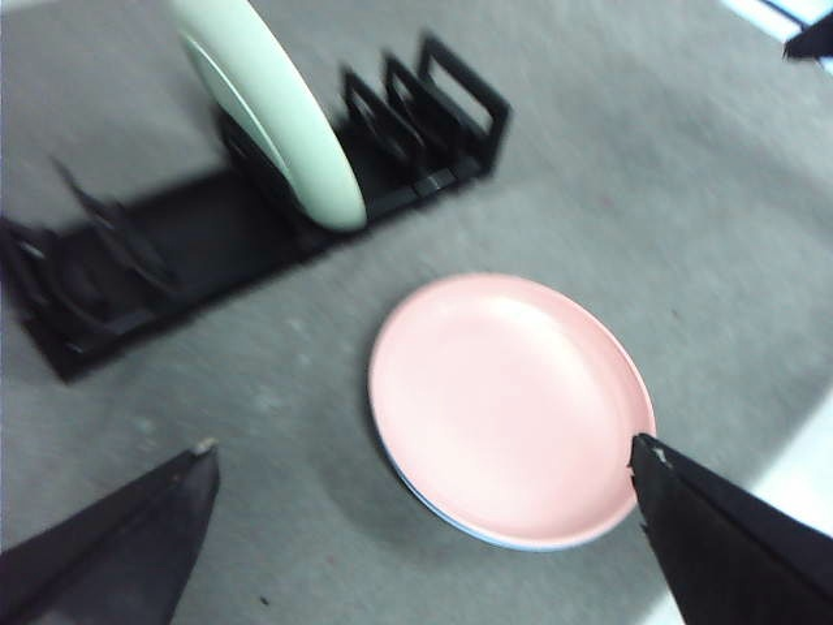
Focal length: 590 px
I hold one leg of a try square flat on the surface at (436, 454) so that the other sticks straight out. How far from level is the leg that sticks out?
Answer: around 86 degrees
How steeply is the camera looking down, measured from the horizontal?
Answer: around 55 degrees
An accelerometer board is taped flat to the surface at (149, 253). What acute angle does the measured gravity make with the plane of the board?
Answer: around 43 degrees
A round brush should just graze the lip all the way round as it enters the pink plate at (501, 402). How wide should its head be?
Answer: around 20 cm
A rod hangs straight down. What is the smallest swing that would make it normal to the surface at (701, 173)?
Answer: around 0 degrees
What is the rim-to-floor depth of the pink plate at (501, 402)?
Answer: around 2 cm
